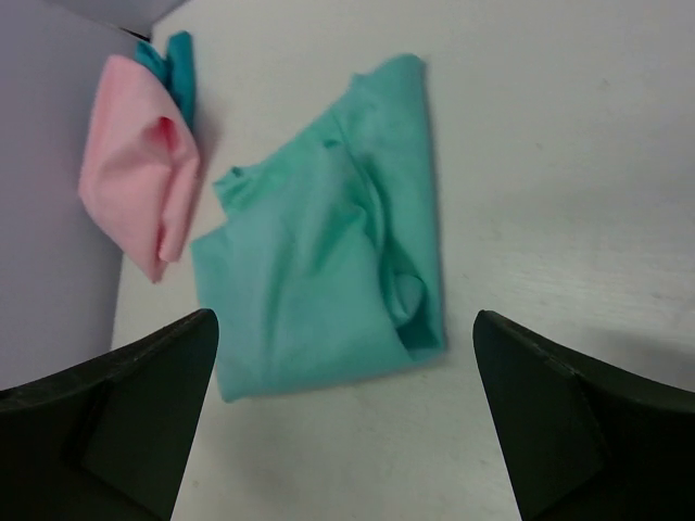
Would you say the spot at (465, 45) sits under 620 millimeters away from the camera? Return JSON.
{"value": true}
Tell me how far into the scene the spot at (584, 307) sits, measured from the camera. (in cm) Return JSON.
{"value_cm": 20.1}
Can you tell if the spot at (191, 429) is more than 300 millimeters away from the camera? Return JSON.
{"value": false}
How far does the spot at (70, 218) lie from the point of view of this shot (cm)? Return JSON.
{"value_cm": 62.0}
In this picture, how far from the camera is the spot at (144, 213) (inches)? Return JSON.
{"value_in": 19.3}
